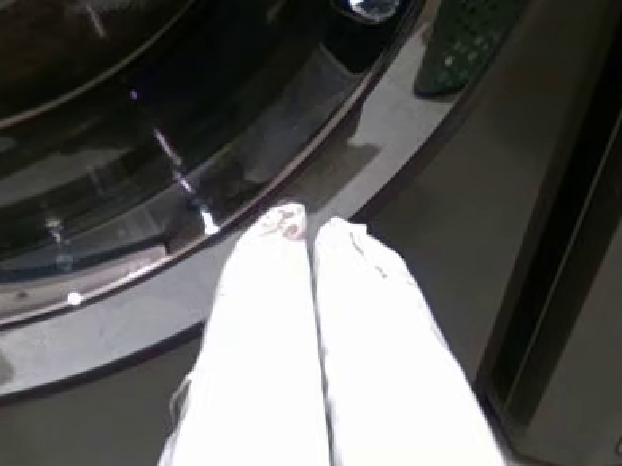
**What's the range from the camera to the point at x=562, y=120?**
It's roughly 54.9 cm from the lens.

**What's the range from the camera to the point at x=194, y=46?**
It's roughly 43.4 cm from the lens.

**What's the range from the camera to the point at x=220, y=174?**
It's roughly 47.3 cm from the lens.

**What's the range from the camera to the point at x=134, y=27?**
It's roughly 41.0 cm from the lens.

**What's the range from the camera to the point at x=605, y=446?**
It's roughly 81.3 cm from the lens.

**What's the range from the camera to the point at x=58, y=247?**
It's roughly 47.1 cm from the lens.

